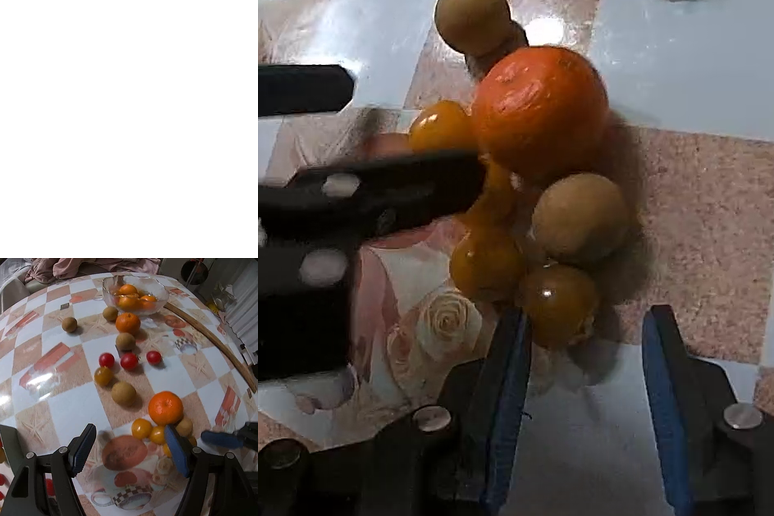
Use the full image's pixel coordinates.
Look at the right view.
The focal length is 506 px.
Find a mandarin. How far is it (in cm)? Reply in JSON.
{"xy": [540, 112], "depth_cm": 12.2}
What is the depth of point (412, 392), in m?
0.146
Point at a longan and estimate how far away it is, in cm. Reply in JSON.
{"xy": [580, 218], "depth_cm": 12.2}
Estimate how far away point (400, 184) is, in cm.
11.0
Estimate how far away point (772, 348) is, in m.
0.126
